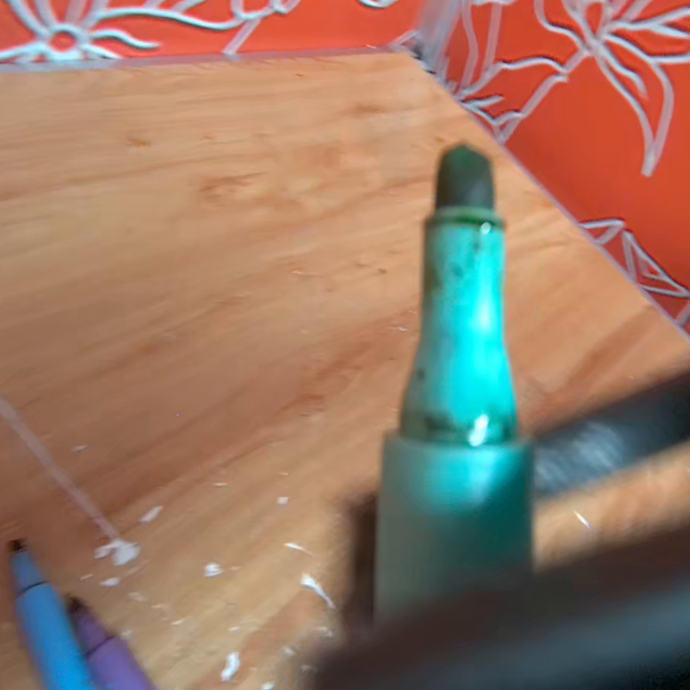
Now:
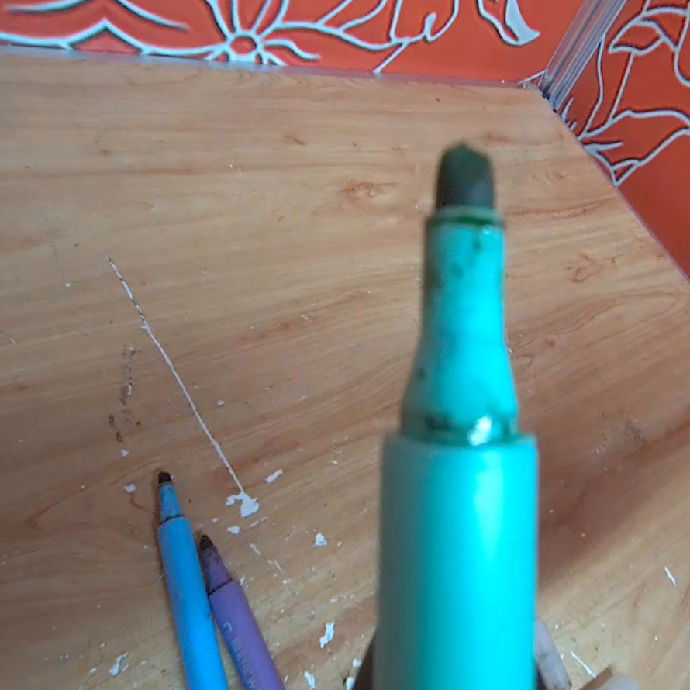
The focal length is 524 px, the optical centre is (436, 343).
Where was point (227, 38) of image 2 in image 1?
[41, 35]
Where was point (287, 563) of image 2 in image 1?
[177, 603]
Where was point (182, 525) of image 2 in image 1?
[45, 592]
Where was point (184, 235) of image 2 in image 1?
[14, 269]
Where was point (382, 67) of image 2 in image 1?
[234, 46]
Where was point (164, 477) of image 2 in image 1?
[16, 545]
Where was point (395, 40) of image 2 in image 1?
[242, 16]
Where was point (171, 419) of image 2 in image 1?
[20, 478]
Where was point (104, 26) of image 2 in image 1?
out of view
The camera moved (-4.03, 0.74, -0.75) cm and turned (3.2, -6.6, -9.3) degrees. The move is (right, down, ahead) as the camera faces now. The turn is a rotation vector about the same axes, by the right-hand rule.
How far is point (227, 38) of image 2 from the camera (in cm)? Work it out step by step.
Same point in image 1: (41, 35)
Lens distortion: small, but non-square pixels can throw off triangulation
Depth ≈ 49.0 cm
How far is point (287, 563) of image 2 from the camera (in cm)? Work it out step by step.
Same point in image 1: (177, 603)
Lens distortion: small, but non-square pixels can throw off triangulation
Depth ≈ 28.0 cm
